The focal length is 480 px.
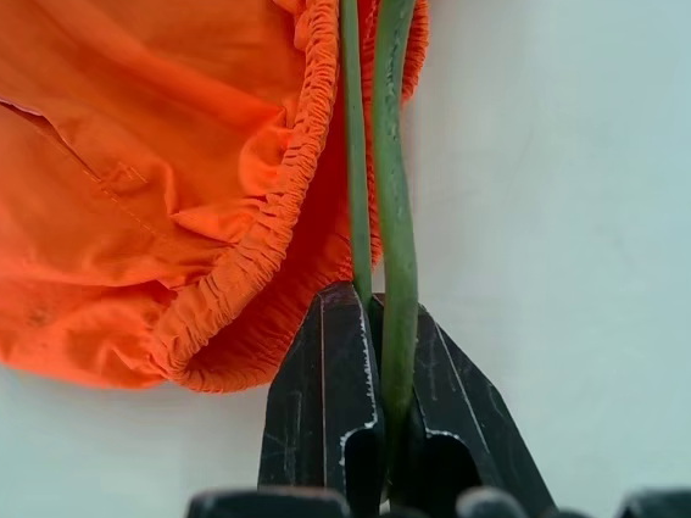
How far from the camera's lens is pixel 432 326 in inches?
2.89

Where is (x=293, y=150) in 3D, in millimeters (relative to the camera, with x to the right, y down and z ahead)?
(-11, -24, 105)

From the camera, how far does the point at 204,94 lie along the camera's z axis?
0.500ft

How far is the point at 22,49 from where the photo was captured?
0.500 feet

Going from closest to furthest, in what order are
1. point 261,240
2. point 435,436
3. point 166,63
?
point 435,436, point 261,240, point 166,63

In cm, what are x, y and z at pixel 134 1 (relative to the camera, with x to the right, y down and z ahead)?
(-6.9, -8.4, 15.6)

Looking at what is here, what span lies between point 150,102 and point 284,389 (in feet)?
0.412

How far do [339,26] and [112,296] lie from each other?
0.266 feet

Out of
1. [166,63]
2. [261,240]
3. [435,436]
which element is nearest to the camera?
[435,436]

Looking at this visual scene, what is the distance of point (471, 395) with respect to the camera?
6.4 cm

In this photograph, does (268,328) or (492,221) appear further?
(492,221)

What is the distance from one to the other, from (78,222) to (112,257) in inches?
0.64

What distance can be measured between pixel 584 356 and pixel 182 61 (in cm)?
16.0

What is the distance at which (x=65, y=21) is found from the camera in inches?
6.11

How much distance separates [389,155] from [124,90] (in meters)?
0.122

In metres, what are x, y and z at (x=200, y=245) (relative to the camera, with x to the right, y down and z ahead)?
(-0.036, -0.003, 0.120)

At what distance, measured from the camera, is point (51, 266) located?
0.114 m

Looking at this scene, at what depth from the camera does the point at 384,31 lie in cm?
7.1

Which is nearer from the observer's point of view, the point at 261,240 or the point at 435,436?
the point at 435,436

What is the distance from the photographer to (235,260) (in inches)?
4.02

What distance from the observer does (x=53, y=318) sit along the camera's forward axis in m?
0.116

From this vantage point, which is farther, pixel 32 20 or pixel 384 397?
pixel 32 20
